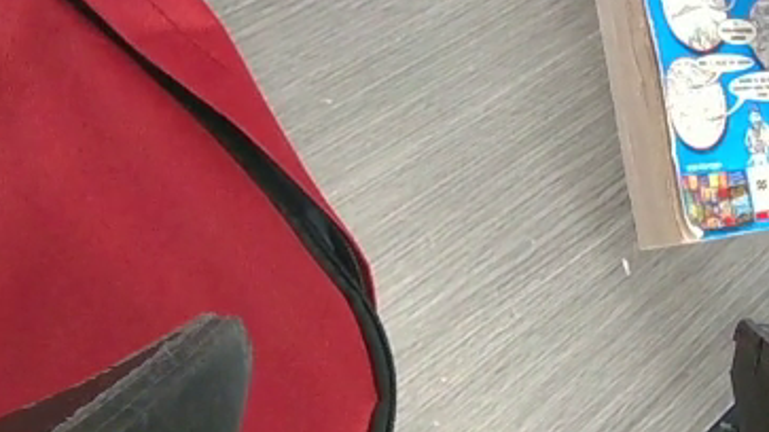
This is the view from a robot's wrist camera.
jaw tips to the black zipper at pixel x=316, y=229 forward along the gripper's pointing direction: 9.7 centimeters
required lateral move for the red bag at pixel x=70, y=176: Left
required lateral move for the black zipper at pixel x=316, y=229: Left
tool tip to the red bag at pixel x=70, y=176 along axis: 10.2 centimeters
